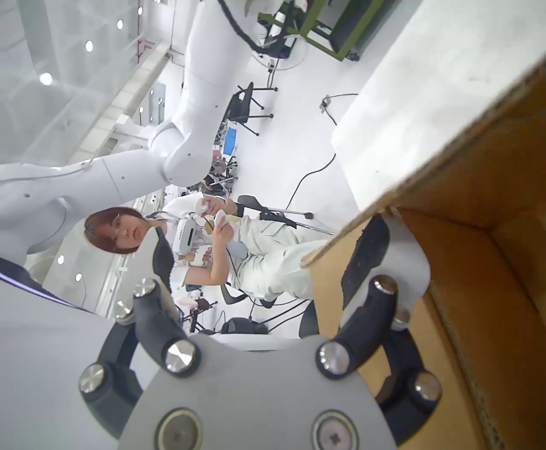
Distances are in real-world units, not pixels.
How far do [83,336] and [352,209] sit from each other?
123.2 centimetres

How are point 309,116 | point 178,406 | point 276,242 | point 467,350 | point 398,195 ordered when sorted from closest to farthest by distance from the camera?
point 178,406, point 467,350, point 398,195, point 276,242, point 309,116

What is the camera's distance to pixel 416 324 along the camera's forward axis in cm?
12.2

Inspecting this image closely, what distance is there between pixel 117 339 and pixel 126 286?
0.021 meters

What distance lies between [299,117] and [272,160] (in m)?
0.632

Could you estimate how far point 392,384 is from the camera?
2.50 inches

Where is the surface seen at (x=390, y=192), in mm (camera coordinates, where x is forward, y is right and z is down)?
(158, 99, -21)

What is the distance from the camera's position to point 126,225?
74.9 centimetres

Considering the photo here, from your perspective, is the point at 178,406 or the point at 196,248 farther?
the point at 196,248

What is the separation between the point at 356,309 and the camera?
7.2cm

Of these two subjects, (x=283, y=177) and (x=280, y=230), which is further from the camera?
(x=283, y=177)

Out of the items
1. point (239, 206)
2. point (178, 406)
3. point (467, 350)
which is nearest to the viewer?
point (178, 406)

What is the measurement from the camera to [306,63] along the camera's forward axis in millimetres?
2241

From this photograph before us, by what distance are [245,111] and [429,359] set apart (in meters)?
3.486

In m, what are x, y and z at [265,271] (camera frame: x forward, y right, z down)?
(0.732, -0.006, 0.192)

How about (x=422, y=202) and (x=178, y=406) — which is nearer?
(x=178, y=406)

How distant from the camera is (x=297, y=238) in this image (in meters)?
0.866

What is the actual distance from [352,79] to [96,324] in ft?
6.046

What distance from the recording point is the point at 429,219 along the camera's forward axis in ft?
0.549

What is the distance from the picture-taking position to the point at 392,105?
1.165ft

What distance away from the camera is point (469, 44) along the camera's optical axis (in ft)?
0.808

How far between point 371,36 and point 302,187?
1.182 m

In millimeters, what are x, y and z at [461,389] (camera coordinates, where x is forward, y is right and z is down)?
(93, 104, 91)
